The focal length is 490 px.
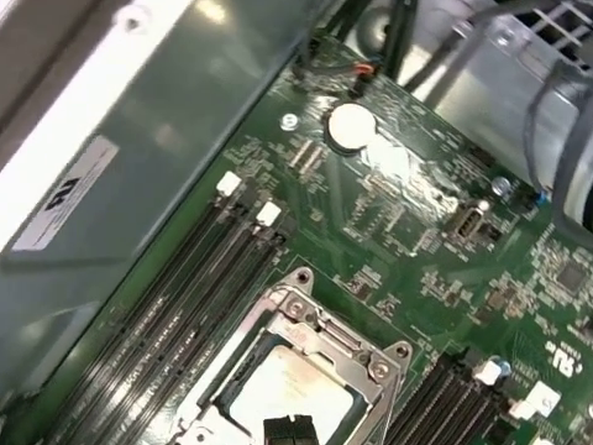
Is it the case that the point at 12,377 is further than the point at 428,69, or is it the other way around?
the point at 428,69

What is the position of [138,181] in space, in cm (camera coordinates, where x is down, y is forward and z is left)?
(-1.2, 14.6, 4.8)

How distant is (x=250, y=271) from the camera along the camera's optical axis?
0.214 metres

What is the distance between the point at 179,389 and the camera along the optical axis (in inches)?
8.21

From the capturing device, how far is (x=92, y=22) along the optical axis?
0.067m

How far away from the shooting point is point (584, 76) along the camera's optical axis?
0.787 ft

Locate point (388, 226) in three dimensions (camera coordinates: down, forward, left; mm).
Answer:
(2, 224, -41)

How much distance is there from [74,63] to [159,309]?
15.7 centimetres

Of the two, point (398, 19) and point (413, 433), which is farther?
point (398, 19)

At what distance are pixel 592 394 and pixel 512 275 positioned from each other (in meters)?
0.067

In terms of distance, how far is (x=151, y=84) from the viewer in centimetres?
10.9

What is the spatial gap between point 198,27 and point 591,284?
0.695 feet

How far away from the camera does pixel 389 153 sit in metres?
0.226

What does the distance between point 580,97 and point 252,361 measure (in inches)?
7.99

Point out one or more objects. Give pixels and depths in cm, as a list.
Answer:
- green motherboard (413, 205): 22.6 cm
- cpu (284, 393): 20.7 cm

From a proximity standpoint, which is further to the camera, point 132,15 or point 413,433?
point 413,433

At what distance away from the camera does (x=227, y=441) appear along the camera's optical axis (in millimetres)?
204

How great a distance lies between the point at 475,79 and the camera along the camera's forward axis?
0.248m
